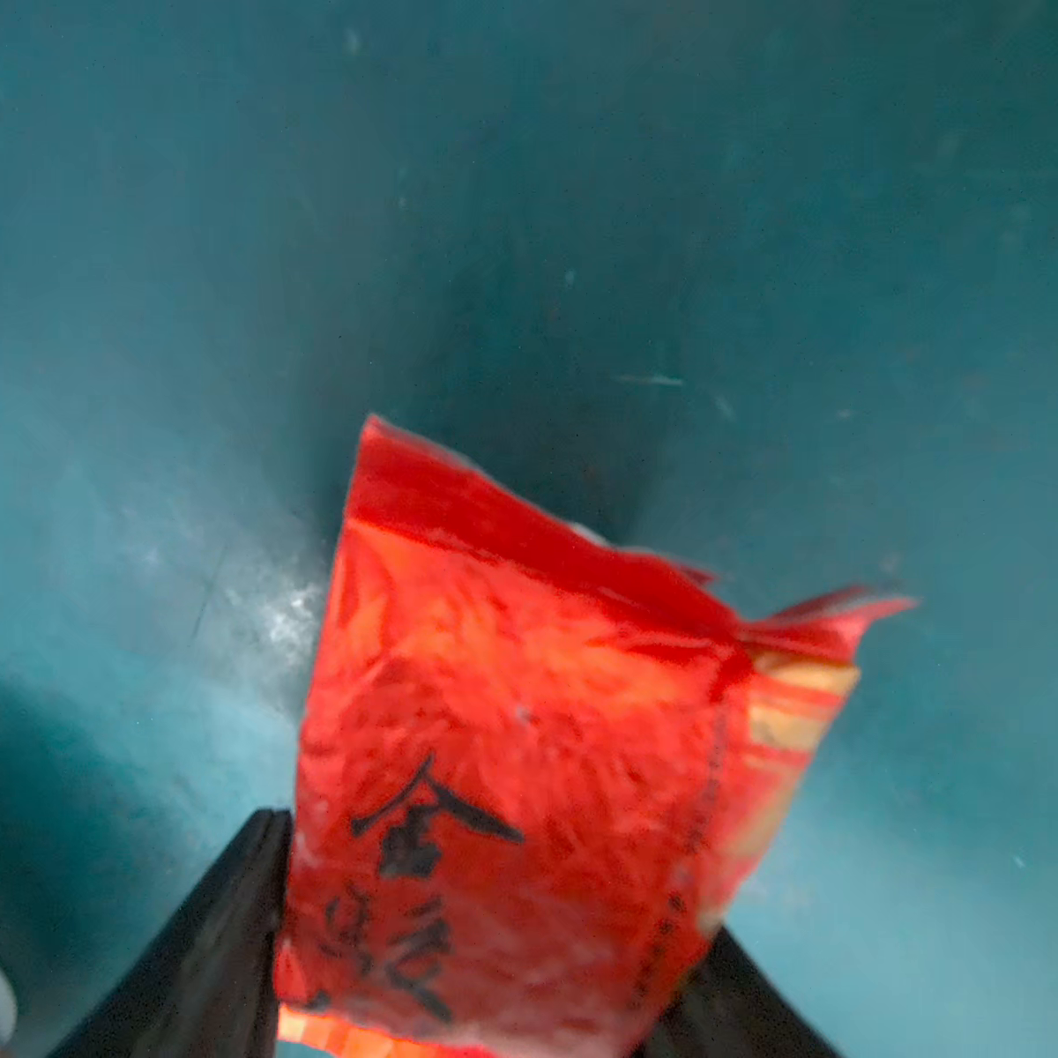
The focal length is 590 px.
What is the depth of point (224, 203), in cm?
8.2
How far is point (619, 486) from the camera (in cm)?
9.3
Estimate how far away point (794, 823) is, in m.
0.113
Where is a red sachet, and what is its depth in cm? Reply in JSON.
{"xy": [525, 762], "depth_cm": 6.4}
